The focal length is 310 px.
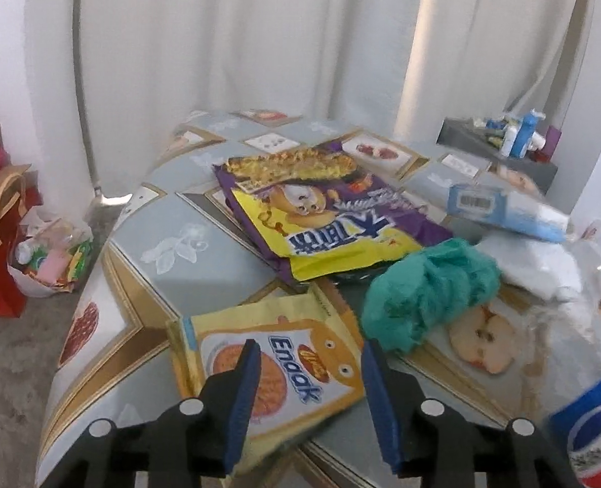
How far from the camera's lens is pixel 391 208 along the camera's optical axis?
26.9cm

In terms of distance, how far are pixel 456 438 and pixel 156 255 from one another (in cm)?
21.1

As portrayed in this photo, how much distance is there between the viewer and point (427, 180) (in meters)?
0.374

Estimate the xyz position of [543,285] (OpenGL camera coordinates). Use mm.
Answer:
(205, -30, -203)

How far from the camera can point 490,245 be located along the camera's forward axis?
22.7cm

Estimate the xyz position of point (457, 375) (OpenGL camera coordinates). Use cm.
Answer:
(9.8, -8.0, -16.3)

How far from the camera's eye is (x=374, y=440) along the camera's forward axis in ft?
0.428

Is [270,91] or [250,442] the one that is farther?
[270,91]

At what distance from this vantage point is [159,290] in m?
0.184

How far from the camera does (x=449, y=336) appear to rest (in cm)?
18.7

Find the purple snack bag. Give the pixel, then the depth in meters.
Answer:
(332,208), 0.262 meters

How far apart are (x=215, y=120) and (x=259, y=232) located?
1.083 feet

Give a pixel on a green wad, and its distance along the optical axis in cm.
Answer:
[429, 289], 16.7 cm

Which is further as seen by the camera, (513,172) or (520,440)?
(513,172)

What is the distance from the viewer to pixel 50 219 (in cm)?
76.8

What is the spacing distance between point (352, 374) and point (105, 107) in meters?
1.173

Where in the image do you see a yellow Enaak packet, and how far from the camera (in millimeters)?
[276,363], 149 millimeters

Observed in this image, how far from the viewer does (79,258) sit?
74.6 centimetres

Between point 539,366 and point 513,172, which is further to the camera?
point 513,172

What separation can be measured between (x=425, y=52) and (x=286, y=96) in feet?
1.660
